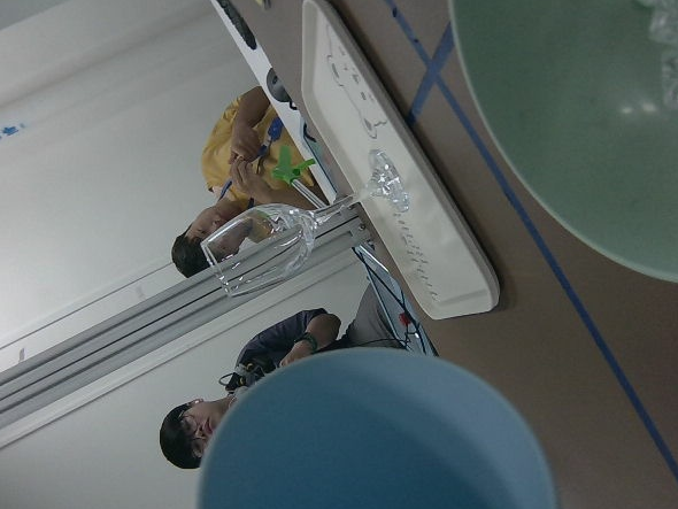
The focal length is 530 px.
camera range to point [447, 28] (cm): 31
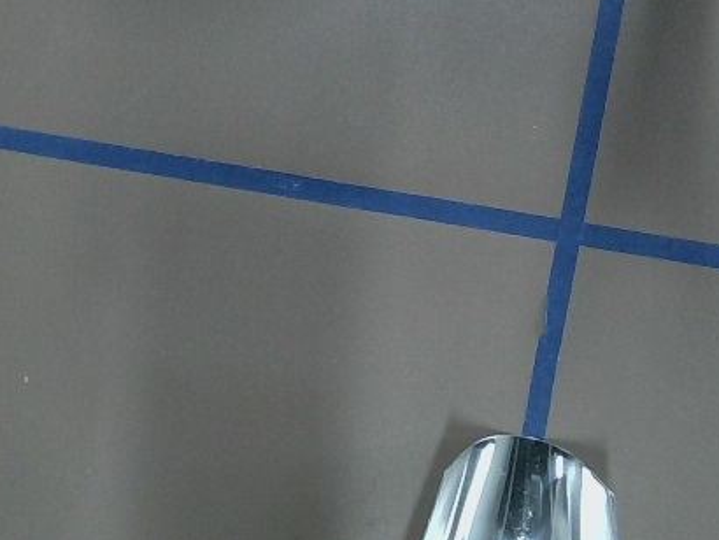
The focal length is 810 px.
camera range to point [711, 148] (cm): 34
